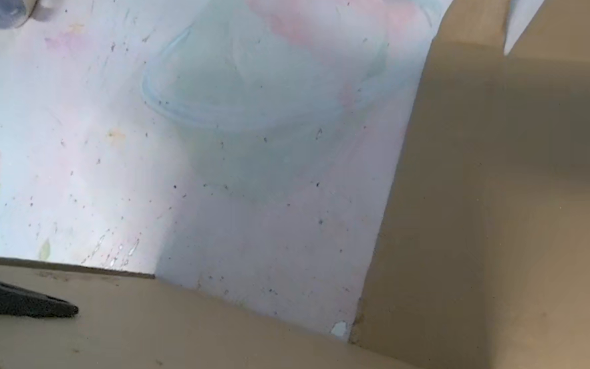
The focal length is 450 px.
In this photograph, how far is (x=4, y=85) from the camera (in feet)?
1.931

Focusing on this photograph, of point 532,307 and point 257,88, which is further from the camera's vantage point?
point 257,88

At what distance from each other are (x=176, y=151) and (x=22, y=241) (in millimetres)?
211

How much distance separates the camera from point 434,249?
28.0 cm

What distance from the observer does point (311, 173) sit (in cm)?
34.7

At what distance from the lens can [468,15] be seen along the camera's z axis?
0.997ft

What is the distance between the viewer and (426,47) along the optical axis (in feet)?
1.066

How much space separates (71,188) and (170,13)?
182 mm

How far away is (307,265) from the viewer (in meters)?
0.328

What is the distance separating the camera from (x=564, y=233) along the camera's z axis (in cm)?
24.2

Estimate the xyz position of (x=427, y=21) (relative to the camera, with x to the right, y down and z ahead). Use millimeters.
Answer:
(95, -103, 330)

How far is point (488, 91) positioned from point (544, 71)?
1.35 inches

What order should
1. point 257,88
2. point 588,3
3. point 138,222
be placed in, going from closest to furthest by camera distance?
1. point 588,3
2. point 257,88
3. point 138,222

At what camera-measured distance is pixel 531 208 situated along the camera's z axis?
25.6 cm

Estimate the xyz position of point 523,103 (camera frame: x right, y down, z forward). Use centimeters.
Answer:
(14.2, -4.7, 27.7)

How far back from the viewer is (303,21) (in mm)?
388

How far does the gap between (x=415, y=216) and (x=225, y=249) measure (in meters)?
0.158

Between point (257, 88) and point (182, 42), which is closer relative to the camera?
point (257, 88)

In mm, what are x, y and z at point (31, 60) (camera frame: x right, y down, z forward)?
(-275, -115, 572)

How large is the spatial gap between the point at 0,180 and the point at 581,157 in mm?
565

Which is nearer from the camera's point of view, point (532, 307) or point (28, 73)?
point (532, 307)

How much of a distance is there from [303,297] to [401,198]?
0.317 ft

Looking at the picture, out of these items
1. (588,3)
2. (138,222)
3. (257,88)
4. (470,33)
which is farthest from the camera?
(138,222)
